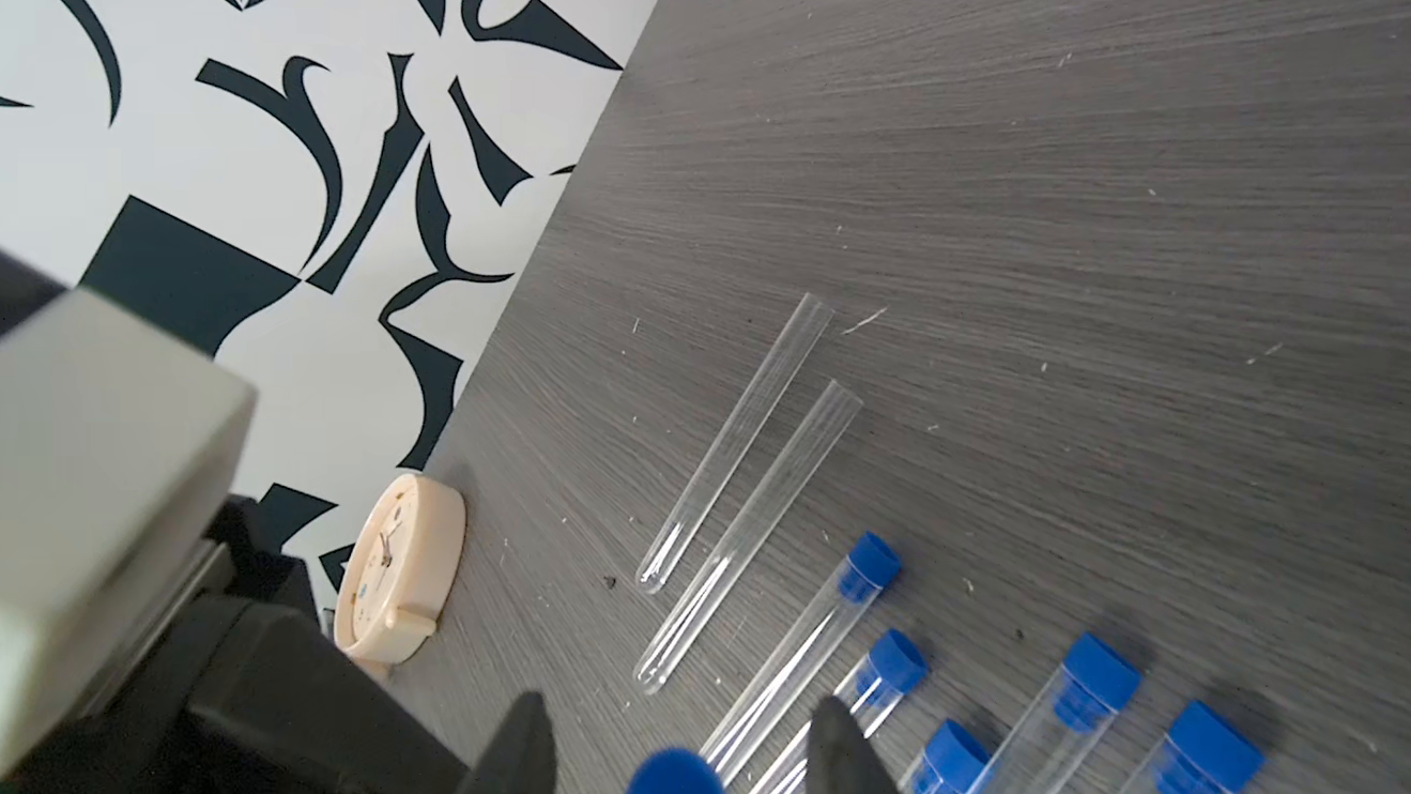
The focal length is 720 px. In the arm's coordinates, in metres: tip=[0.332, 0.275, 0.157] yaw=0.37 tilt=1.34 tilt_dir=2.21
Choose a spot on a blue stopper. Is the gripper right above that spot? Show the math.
Blue stopper: at (1104, 682)
Where the gripper would land: (706, 725)
Error right in the image ≈ 0.004 m
Error up in the image ≈ 0.034 m
Image right, in the arm's axes = (cos(yaw), sin(yaw)) = (cos(0.37), sin(0.37)) = (0.932, 0.362)
Image up, in the arm's axes = (-sin(yaw), cos(yaw)) = (-0.362, 0.932)
Move = error right · image right + error up · image up = 0.004 · (0.932, 0.362) + 0.034 · (-0.362, 0.932) = (-0.009, 0.033) m
New position = tip + move = (0.332, 0.275) + (-0.009, 0.033) = (0.323, 0.308) m
Distance to move = √((-0.009)² + 0.033²) = 0.034 m
Lined up (within 0.02 m)? 0.034 ≥ 0.02, so no
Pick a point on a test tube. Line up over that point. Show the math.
Test tube: at (1204, 762)
Where the gripper would land: (706, 725)
Error right in the image ≈ 0.018 m
Error up in the image ≈ 0.016 m, ignoring height (the point only appears below the landing spot because of the viewpoint)
Image right, in the arm's axes = (cos(yaw), sin(yaw)) = (cos(0.37), sin(0.37)) = (0.932, 0.362)
Image up, in the arm's axes = (-sin(yaw), cos(yaw)) = (-0.362, 0.932)
Move = error right · image right + error up · image up = 0.018 · (0.932, 0.362) + 0.016 · (-0.362, 0.932) = (0.011, 0.021) m
New position = tip + move = (0.332, 0.275) + (0.011, 0.021) = (0.343, 0.296) m
Distance to move = √(0.011² + 0.021²) = 0.024 m
Lined up before moving (within 0.02 m)? 0.024 ≥ 0.02, so no
